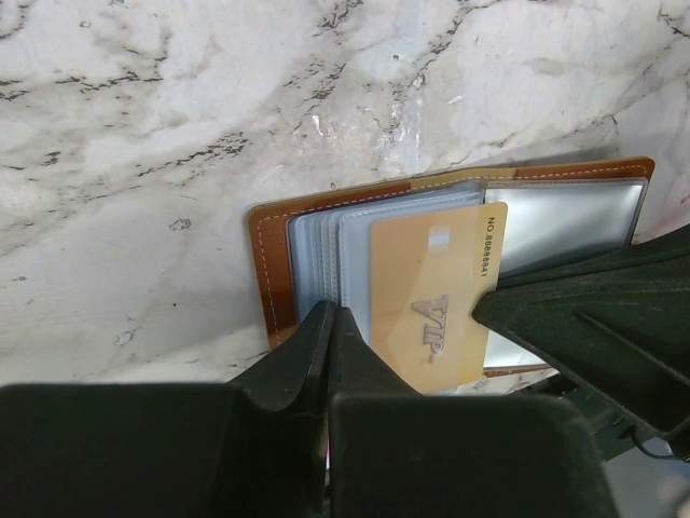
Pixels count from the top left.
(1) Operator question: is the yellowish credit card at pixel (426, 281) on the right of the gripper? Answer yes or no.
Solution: yes
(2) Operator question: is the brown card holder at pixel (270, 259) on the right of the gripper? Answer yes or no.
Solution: no
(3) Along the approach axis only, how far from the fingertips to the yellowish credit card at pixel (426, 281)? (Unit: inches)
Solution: 0.6
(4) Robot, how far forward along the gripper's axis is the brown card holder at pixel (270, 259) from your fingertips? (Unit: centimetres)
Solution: 1.0
